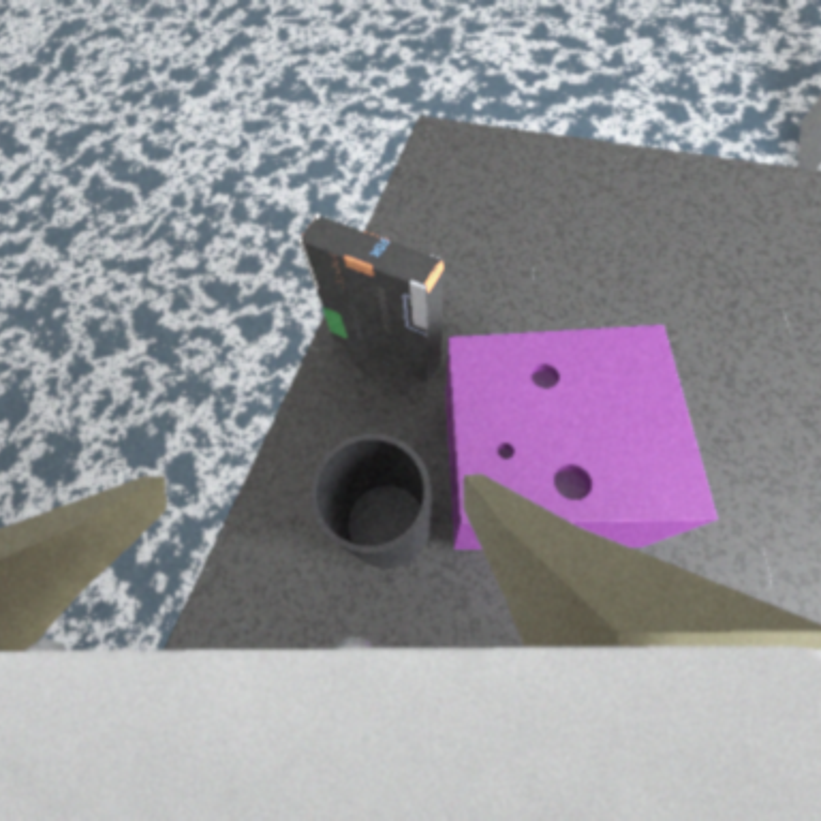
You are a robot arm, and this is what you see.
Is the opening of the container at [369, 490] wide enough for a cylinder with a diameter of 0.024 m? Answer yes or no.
yes
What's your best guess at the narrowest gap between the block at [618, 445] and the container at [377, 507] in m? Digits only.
0.012
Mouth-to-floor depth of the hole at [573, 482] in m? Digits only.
0.010
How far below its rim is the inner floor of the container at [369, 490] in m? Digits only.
0.079
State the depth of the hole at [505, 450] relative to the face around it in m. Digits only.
0.009
